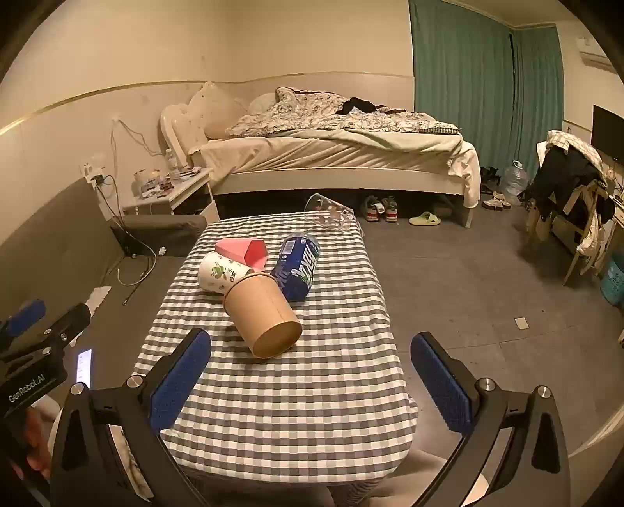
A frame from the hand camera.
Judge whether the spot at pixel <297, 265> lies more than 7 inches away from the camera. Yes
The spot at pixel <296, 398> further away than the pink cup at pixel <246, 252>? No
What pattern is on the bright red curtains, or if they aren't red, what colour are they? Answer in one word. Green
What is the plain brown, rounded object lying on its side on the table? It is a brown paper cup.
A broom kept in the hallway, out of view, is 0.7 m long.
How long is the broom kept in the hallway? 0.7 m
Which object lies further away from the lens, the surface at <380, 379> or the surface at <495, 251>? The surface at <495, 251>
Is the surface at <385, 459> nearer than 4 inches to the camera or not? No
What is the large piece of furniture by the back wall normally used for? Sleeping
